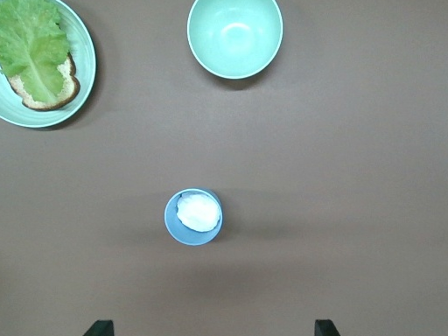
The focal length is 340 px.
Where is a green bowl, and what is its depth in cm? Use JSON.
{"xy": [234, 28], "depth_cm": 52.0}
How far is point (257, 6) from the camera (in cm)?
49.8
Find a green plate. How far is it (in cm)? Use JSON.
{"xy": [87, 37], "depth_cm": 51.4}
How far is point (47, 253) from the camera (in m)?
0.579
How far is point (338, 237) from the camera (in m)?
0.573
